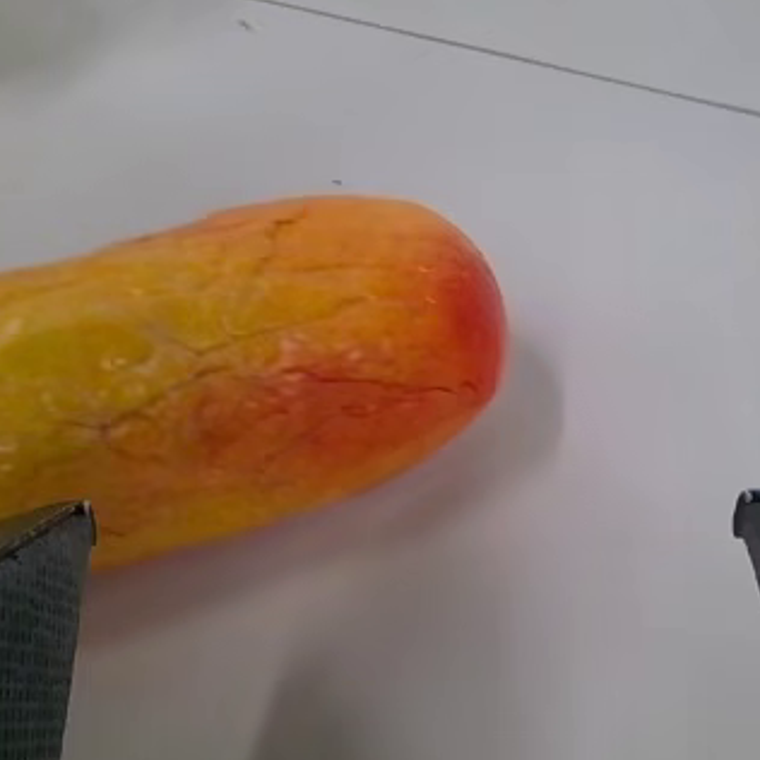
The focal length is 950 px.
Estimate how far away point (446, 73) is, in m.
0.254
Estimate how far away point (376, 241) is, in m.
0.142
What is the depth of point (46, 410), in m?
0.119
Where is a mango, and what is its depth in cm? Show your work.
Position in the image: (210, 378)
Opposite edges: (94, 252), (175, 547)
Span in pixels = √((175 - 94)² + (547 - 252)²) = 306 px
True span ≈ 4.3 cm
Distance = focal length · true span / span in pixels = 950 · 4.3 / 306 = 13.3 cm
